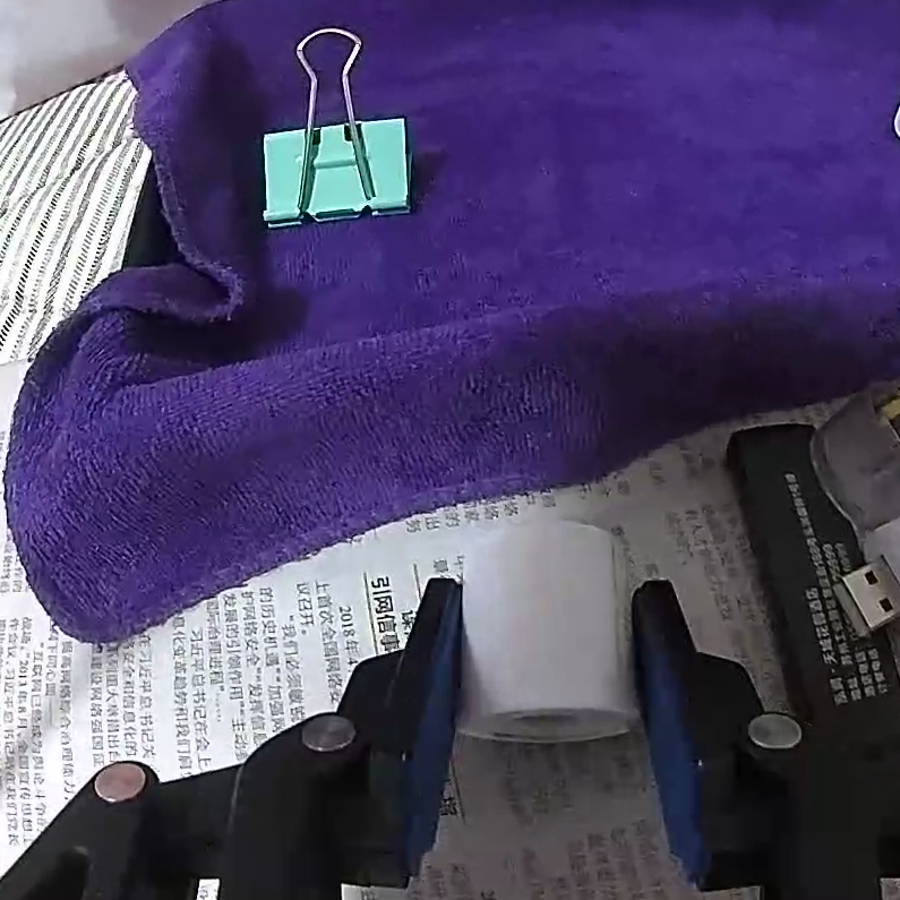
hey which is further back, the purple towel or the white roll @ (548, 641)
The purple towel

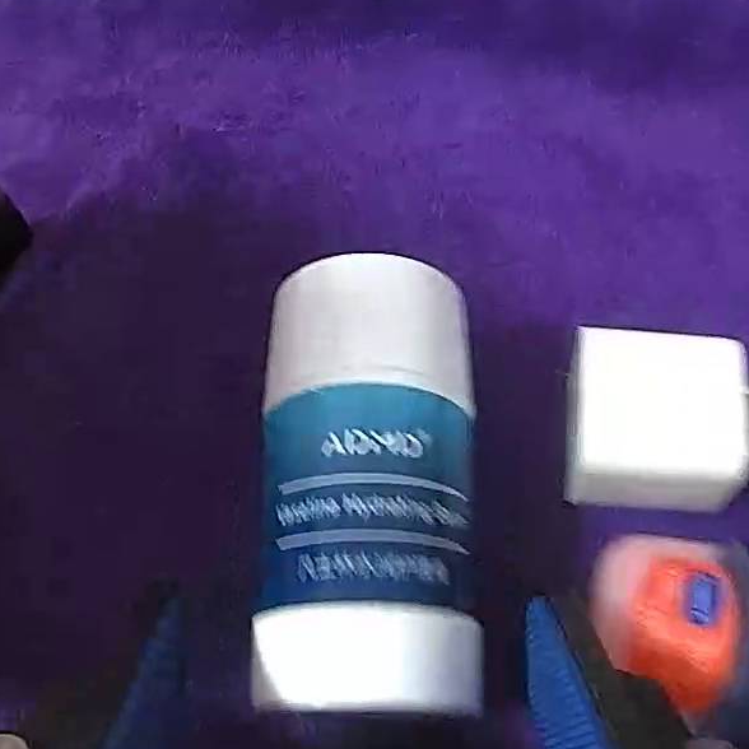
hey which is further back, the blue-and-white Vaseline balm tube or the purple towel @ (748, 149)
The purple towel

